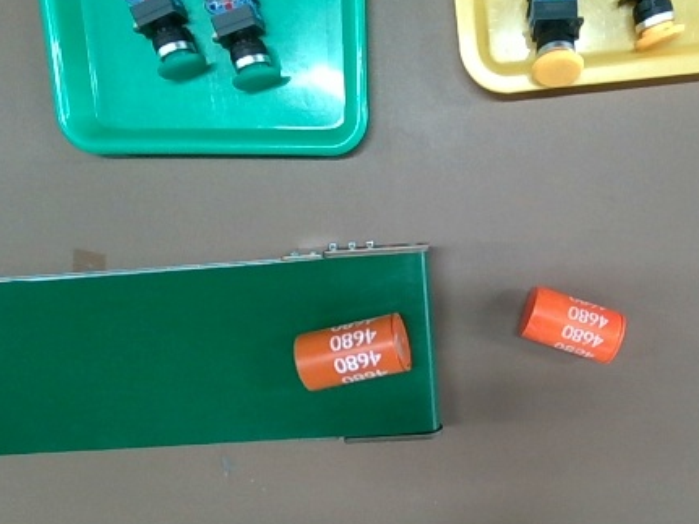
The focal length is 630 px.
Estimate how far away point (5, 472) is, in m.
0.62
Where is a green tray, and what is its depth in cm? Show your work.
Location: (115, 106)
Opposite edges: (47, 53), (364, 53)
Size in the image = 364 - 47 = 317 px
Physical size ≈ 25.3 cm
Depth = focal length * physical size / size in the image = 630 * 25.3 / 317 = 50.3 cm
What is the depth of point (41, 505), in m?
0.63
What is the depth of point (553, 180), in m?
0.54
